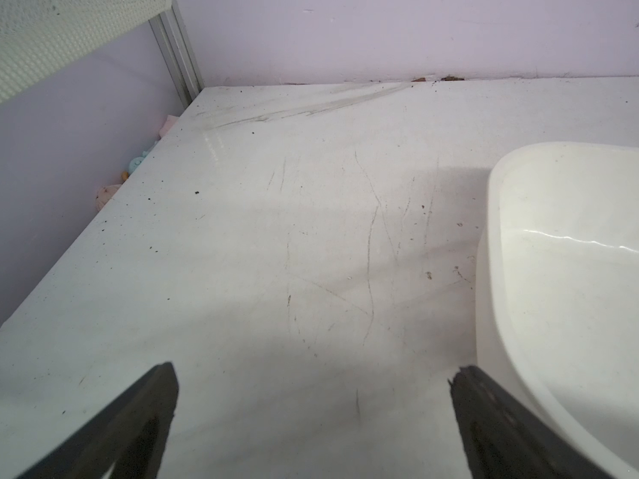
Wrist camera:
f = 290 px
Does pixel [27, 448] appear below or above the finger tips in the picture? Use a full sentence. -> In the picture, pixel [27, 448] is below the finger tips.
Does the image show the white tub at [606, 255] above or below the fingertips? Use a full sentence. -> In the image, the white tub at [606, 255] is above the fingertips.
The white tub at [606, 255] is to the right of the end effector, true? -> yep
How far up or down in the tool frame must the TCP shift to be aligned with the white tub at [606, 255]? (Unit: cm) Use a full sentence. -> In the tool frame, the vertical correction needed to align with the white tub at [606, 255] is 2.2 centimetres down.
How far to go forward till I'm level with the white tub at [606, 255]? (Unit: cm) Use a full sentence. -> Ignoring sideways offset, the white tub at [606, 255] is ahead of the fingertips along the gripper's axis by 10.2 centimetres.
